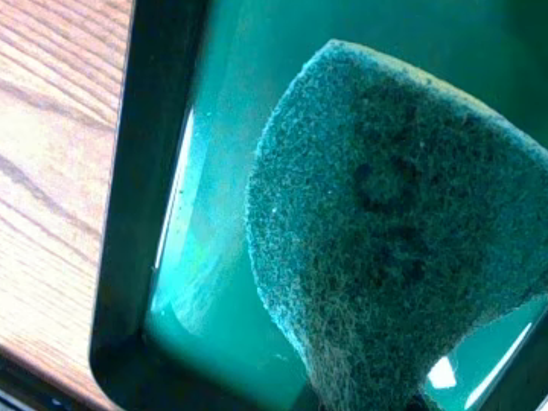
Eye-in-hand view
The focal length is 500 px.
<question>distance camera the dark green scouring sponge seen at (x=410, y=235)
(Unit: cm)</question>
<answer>about 7.1 cm</answer>
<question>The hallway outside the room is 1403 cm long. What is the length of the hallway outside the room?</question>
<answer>The hallway is 1403 cm long.</answer>
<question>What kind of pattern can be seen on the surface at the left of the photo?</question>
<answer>It has a wood-grain pattern of streaky lines.</answer>
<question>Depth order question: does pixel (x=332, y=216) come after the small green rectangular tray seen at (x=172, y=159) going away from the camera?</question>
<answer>nope</answer>
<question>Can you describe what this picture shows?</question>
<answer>A close-up view of a green scouring sponge over a shiny green tray, which sits on a light wood-grained surface.</answer>
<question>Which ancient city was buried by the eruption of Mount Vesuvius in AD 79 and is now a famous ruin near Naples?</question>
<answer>Pompeii was buried by that eruption.</answer>
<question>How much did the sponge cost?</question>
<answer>Can't tell from the photo.</answer>
